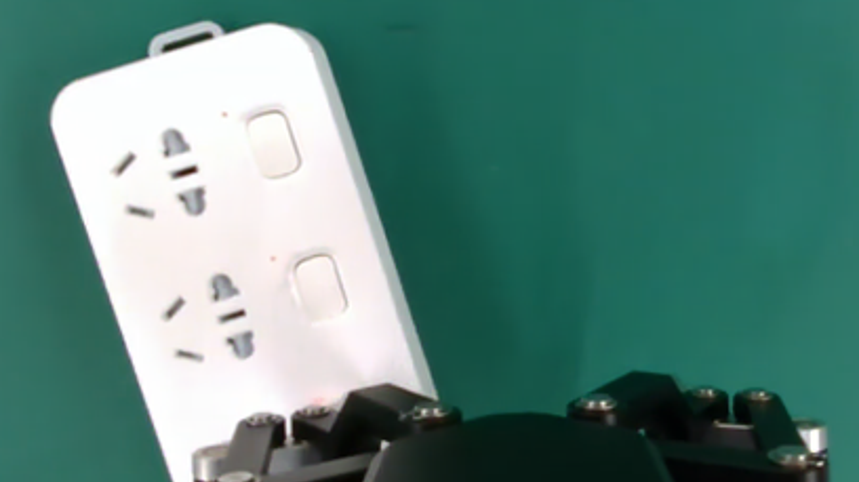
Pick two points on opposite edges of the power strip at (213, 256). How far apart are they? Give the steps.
Actual size ≈ 7.5 cm
Opposite edges: (109, 292), (372, 202)
Size in pixels = √((372 - 109)² + (292 - 202)²) = 278 px
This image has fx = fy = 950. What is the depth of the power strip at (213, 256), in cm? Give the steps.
Depth = focal length · actual size / size in pixels = 950 · 7.5 / 278 = 25.6 cm
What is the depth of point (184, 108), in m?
0.26
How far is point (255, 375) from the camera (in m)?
0.27
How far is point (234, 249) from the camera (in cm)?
26.3
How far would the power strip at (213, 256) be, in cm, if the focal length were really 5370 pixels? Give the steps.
Depth = focal length · actual size / size in pixels = 5370 · 7.5 / 278 = 144.9 cm
